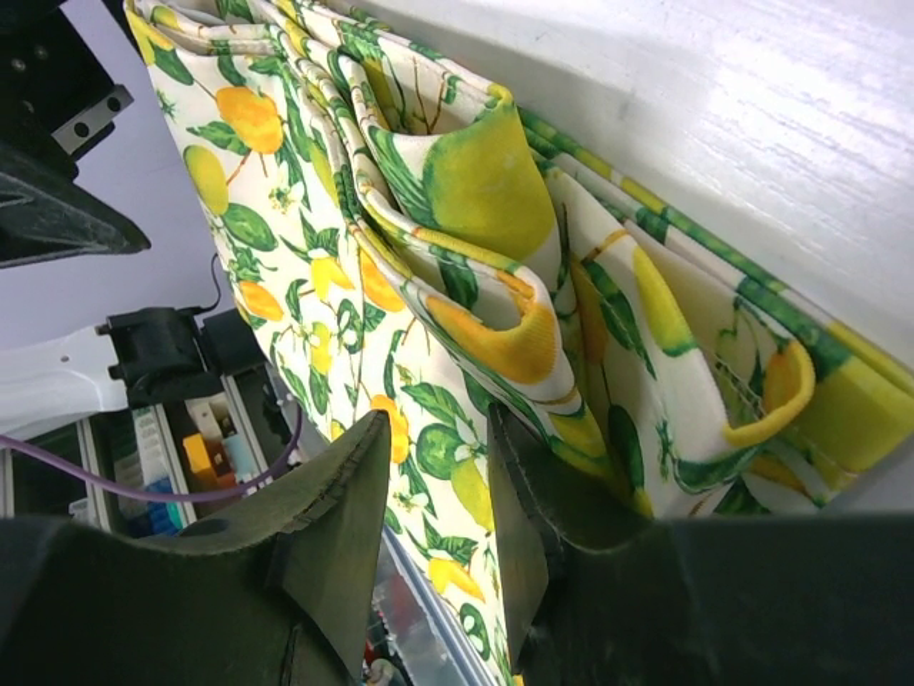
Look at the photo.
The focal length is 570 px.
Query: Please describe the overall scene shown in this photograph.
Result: A piece of fabric printed with lemons and green leaves lies bunched in folds along a white surface and hangs over its edge. Dark gripper fingers are visible in the foreground, close to the fabric. Other mechanical parts, a purple cable and containers holding assorted items appear to the left and below.
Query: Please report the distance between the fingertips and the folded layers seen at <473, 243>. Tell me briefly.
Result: 6.4 cm, roughly.
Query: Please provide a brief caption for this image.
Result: Gripper near bunched lemon-print fabric
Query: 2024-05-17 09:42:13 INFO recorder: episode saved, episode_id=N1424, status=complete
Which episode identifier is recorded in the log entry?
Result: N1424
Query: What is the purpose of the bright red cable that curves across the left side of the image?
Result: The cable on the left side is purple rather than bright red, and its purpose cannot be determined from the image.
